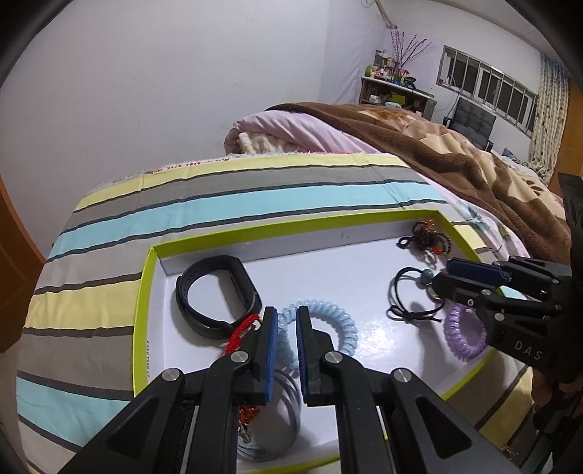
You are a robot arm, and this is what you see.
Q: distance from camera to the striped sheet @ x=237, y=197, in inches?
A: It's roughly 9.7 inches from the lens.
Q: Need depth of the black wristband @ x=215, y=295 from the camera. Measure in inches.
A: I'd say 6.2 inches.
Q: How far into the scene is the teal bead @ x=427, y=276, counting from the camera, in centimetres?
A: 17.1 centimetres.
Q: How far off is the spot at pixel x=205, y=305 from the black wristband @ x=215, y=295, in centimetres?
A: 1.1 centimetres or so.
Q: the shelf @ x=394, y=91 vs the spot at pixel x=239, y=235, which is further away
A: The shelf @ x=394, y=91 is further away.
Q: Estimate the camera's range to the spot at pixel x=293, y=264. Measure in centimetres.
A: The camera is 18.2 centimetres from the spot at pixel x=293, y=264.
